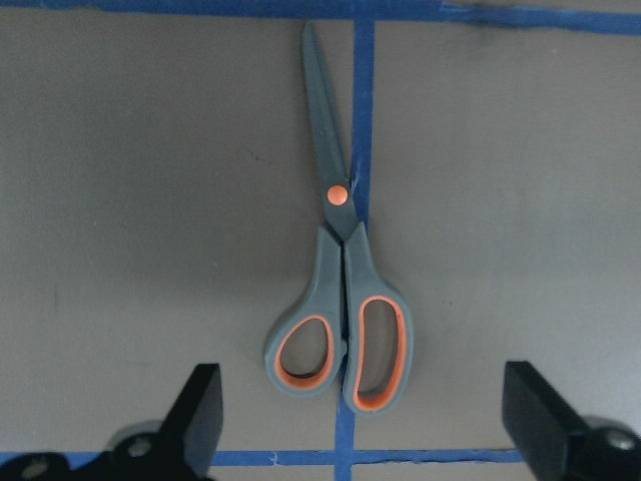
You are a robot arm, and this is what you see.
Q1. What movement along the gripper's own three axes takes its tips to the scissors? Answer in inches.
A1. left: 0 inches, up: 1 inch, forward: 3 inches

